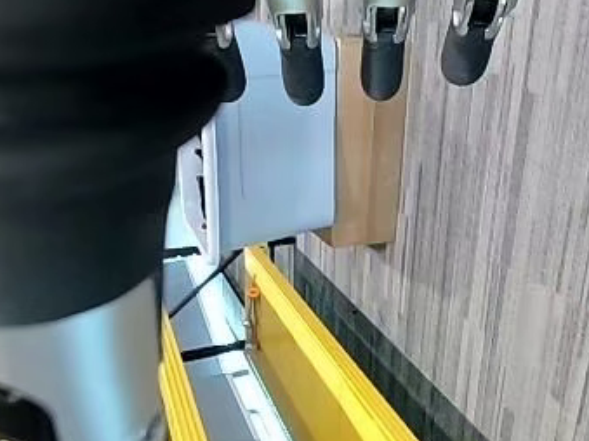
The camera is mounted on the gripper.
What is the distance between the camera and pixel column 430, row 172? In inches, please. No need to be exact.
About 37 in.
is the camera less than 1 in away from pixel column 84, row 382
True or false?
false
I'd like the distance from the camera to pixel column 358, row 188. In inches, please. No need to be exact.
It's roughly 39 in from the lens.
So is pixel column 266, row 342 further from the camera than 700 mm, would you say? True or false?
true
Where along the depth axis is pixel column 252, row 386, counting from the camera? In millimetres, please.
Around 1632 mm.
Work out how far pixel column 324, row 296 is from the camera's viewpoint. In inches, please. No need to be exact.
Estimated at 56 in.
